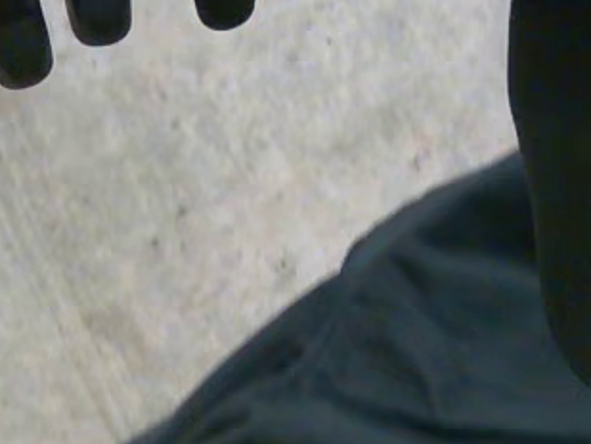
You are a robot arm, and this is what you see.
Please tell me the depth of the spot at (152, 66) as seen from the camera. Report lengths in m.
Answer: The spot at (152, 66) sits about 0.681 metres away.
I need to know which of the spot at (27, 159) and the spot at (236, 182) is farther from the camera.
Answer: The spot at (236, 182) is further.
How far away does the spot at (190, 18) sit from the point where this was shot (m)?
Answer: Somewhere near 0.700 metres.
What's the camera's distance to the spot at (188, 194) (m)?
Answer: Maybe 0.695 metres.
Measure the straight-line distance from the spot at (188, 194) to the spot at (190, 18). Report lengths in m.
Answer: Best guess: 0.161 metres.
